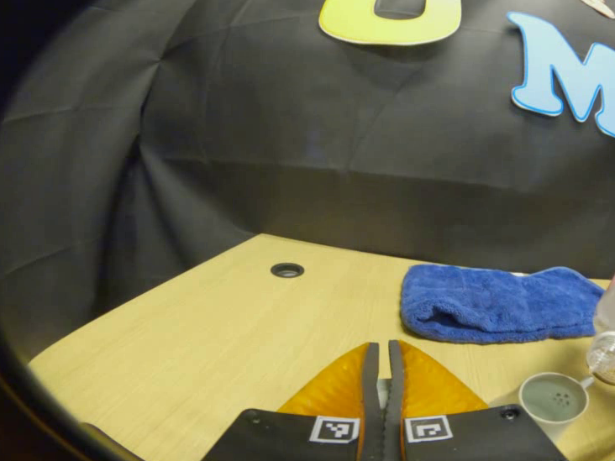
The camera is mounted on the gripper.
So how far away from us is the teapot at 553,402 in this picture? In inches, please.
4.0
From this vantage point, how far off is the wooden table at 204,336? In inches, please.
10.6
Estimate the distance from the camera to point 247,384. In inches, please.
8.1
How far away from the viewer does point 263,211 sit? In inches, please.
24.1
what is distance between point 538,110 and point 247,384
In inches, please.
26.7
